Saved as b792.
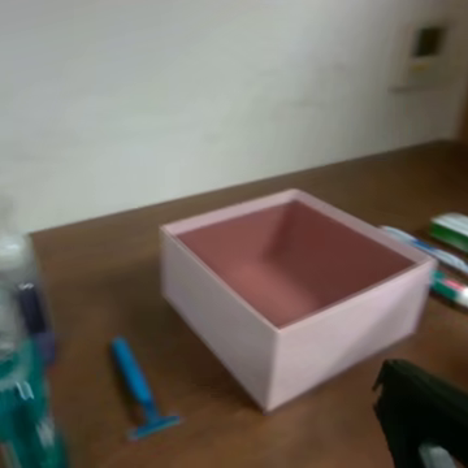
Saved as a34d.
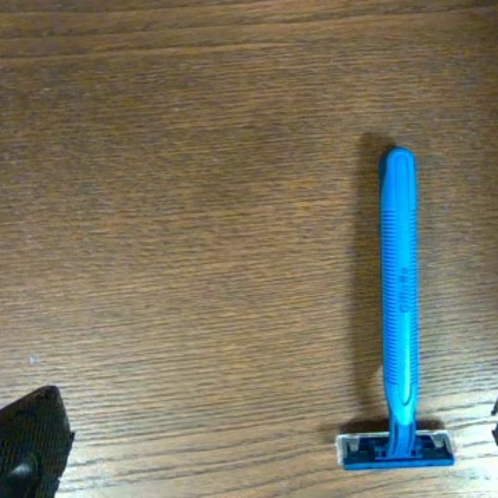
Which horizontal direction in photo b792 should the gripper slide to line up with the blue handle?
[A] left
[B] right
[A] left
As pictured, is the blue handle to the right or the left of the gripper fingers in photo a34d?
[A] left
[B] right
[B] right
